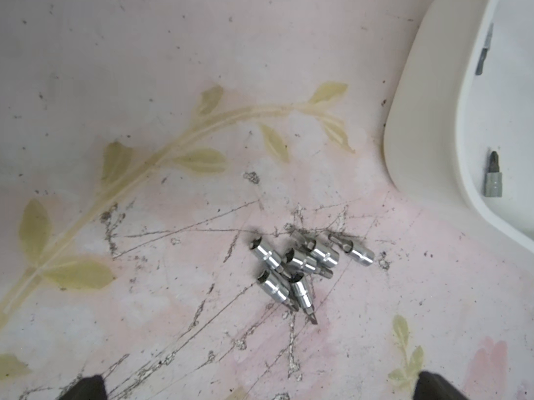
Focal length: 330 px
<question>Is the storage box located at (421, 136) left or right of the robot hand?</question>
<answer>Right.</answer>
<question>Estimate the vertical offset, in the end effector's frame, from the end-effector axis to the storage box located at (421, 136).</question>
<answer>40 mm up.</answer>
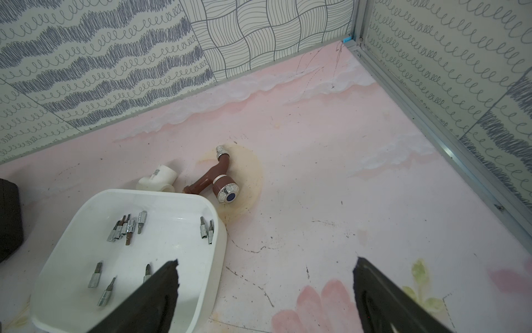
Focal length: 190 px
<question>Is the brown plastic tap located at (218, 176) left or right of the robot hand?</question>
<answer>Left.</answer>
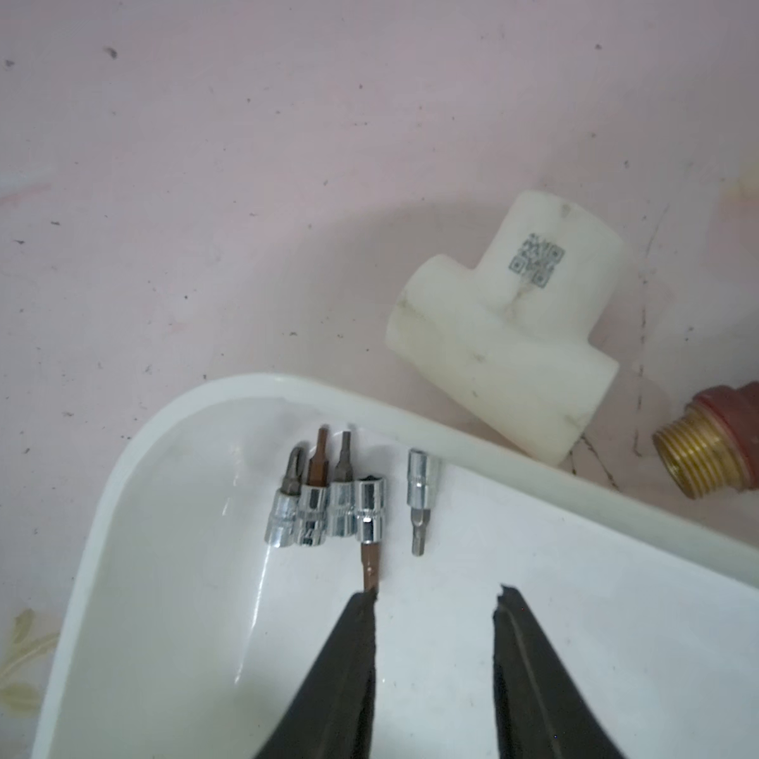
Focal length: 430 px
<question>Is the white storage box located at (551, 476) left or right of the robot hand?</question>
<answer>Right.</answer>
